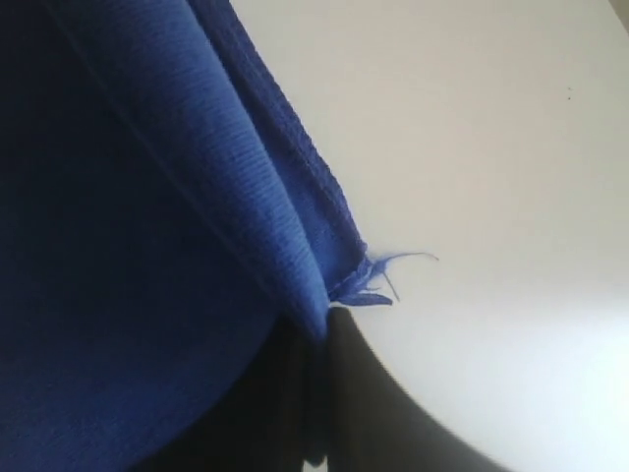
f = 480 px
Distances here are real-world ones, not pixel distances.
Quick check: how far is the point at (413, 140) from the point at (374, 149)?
approximately 2.3 centimeters
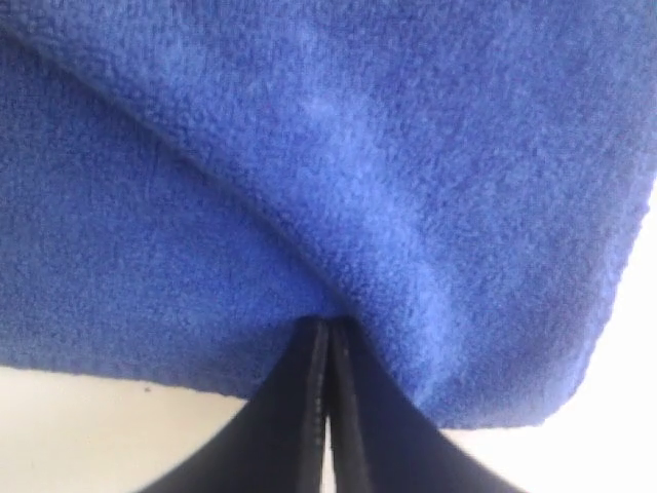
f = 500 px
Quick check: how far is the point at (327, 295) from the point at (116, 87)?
approximately 5.7 centimeters
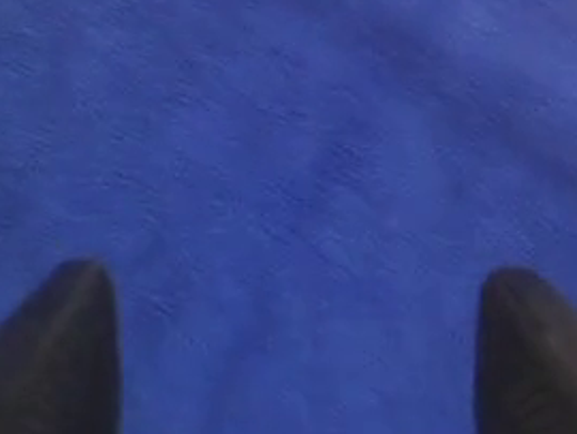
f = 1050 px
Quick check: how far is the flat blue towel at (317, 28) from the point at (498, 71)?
approximately 3.9 centimeters
